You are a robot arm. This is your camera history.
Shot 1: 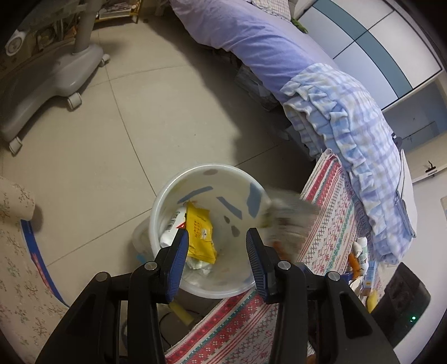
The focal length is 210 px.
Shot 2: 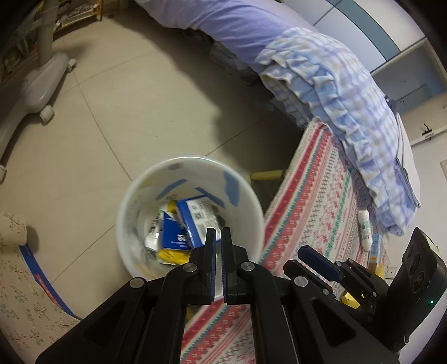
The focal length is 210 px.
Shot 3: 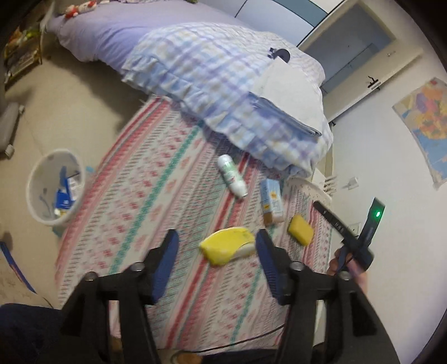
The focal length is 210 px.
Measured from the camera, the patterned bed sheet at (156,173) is 36.7 cm away.
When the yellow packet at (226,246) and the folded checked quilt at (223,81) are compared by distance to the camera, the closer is the yellow packet.
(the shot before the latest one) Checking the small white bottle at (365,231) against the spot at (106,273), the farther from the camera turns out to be the spot at (106,273).
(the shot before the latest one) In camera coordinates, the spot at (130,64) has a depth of 57.3 cm.
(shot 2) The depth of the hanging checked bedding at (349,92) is 31.6 cm.
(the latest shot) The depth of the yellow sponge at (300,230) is 46.7 cm.
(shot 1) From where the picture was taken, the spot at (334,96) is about 36.7 cm away.
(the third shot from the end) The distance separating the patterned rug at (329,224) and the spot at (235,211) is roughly 21.3 cm.
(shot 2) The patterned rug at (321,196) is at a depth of 30.3 cm.
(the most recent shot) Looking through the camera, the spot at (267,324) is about 34.6 cm away.
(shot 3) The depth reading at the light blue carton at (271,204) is 43.4 cm.
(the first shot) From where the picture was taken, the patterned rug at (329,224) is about 33.2 cm away.
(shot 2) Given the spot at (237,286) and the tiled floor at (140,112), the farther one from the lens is the tiled floor at (140,112).
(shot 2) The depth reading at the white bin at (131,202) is 20.5 cm.
